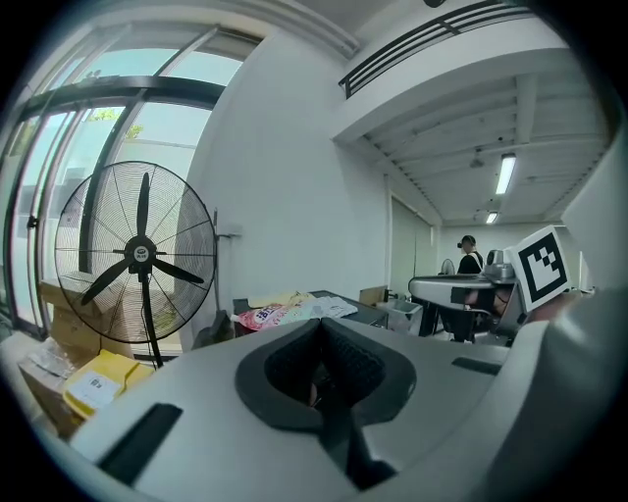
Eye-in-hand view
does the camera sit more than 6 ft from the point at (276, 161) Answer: no
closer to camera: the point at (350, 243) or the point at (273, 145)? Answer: Depth-wise, of the point at (350, 243) and the point at (273, 145), the nearer is the point at (273, 145).
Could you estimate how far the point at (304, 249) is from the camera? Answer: The range from the camera to the point at (304, 249) is 4 ft.
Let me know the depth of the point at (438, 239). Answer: The distance between the lens and the point at (438, 239) is 15 ft.
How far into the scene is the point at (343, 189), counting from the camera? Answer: The image puts the point at (343, 189) at a depth of 5 ft.
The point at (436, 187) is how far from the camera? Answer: The point at (436, 187) is at a depth of 8 ft.
